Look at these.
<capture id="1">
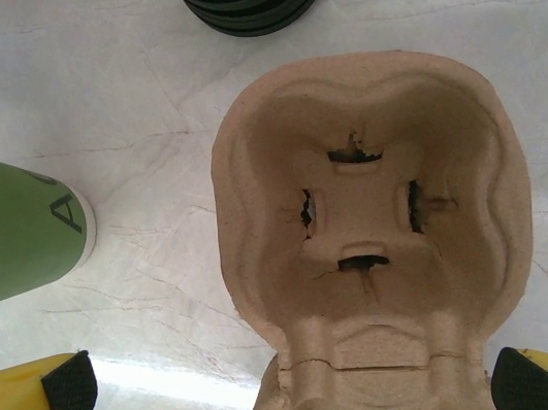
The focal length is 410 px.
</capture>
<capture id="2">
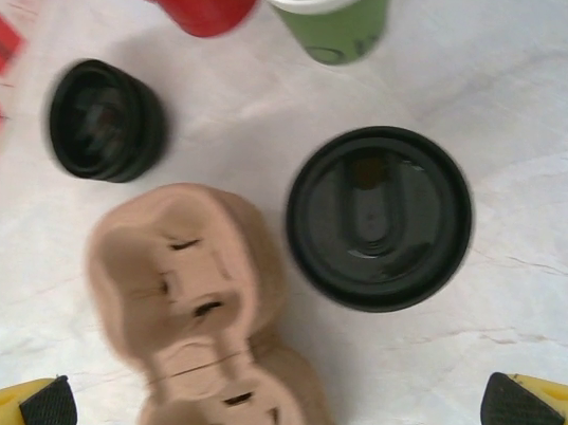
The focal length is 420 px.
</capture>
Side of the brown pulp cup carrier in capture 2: left.
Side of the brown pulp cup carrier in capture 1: right.
